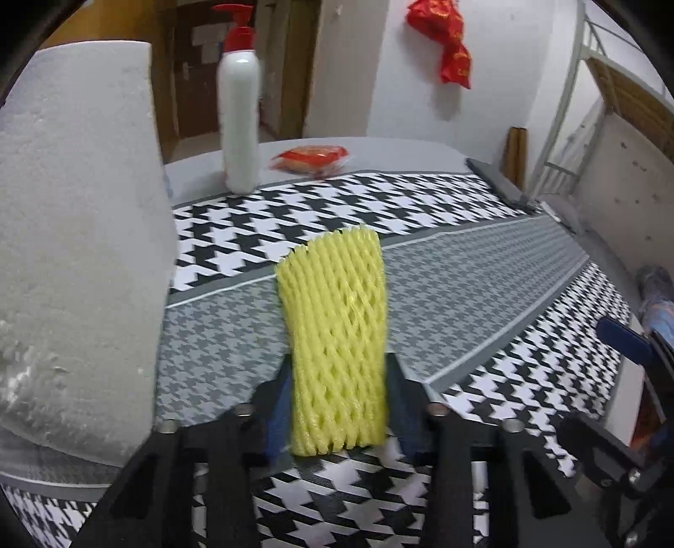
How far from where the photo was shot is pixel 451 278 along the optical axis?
19.0cm

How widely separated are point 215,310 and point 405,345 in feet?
0.381

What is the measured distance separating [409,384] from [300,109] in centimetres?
278.1

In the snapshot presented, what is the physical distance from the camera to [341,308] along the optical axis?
12.5 centimetres

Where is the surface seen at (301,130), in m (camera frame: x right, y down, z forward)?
(-0.384, -1.691, 2.290)

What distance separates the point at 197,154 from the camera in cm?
218.0

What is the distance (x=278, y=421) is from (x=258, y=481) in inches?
1.74

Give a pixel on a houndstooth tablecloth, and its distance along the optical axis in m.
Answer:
(485, 295), 0.182 m

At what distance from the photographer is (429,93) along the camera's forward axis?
41.00 inches

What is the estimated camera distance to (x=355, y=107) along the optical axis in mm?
1132

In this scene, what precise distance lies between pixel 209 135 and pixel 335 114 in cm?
236.1

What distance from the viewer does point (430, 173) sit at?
33.1cm

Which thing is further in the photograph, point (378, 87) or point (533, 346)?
point (378, 87)

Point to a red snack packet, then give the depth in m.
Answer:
(311, 157), 0.263 m

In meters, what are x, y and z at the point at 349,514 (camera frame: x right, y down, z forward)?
(0.005, 0.098, 0.084)

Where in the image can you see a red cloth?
[446,37]

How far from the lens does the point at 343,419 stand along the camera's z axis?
10.0 centimetres

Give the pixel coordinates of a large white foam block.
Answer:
(80, 252)

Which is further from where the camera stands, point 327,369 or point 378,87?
point 378,87

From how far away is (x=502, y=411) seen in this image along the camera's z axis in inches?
4.76

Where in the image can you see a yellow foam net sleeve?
(337, 337)

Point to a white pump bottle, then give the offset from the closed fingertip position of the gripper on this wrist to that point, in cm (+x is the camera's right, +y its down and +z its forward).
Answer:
[239, 122], offset (-8.6, -18.4, 4.8)

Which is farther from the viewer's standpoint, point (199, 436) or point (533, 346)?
point (533, 346)
